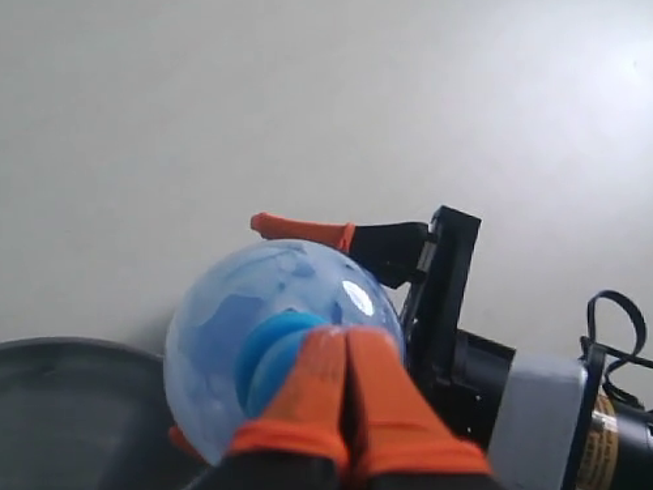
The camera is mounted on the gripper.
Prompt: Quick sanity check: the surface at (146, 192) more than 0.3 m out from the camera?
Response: Yes.

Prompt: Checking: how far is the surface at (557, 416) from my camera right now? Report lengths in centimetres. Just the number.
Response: 20.1

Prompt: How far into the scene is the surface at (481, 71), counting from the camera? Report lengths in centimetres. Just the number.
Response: 53.9

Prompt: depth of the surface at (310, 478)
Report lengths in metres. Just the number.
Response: 0.073

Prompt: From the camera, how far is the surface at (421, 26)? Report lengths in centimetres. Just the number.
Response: 53.3

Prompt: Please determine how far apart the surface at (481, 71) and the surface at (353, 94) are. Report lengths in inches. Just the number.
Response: 5.0

